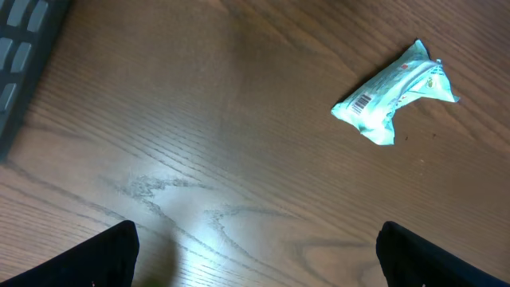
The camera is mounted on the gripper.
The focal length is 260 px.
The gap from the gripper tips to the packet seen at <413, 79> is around 25.1 centimeters.
